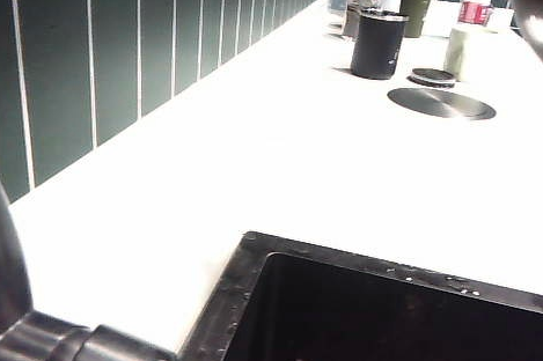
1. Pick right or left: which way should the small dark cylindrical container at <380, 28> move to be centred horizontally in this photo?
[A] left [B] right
A
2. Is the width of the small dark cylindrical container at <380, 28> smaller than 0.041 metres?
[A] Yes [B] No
B
